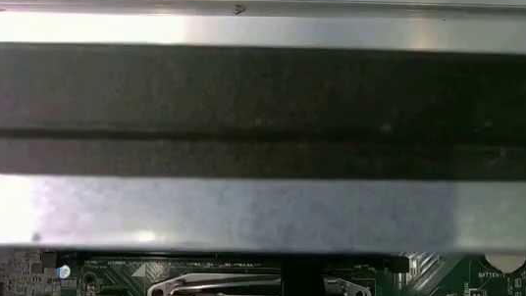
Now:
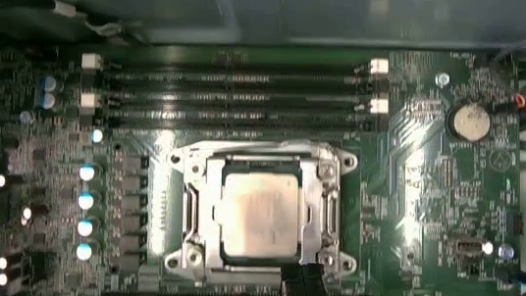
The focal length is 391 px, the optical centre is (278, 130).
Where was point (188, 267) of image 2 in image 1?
out of view
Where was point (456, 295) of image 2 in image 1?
out of view
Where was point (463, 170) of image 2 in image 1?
out of view
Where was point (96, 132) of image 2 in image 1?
[63, 268]
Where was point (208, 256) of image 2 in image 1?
out of view
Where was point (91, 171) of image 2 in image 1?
out of view
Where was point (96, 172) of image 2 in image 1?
out of view
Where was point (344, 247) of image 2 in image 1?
out of view
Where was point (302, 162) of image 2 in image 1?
out of view
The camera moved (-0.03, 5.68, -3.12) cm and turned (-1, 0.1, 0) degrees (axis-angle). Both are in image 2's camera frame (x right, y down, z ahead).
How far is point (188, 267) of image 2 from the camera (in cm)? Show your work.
Match in image 1: out of view, so can't triangulate
Depth ≈ 20.5 cm
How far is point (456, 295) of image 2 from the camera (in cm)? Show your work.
Match in image 1: out of view, so can't triangulate
Depth ≈ 21.1 cm
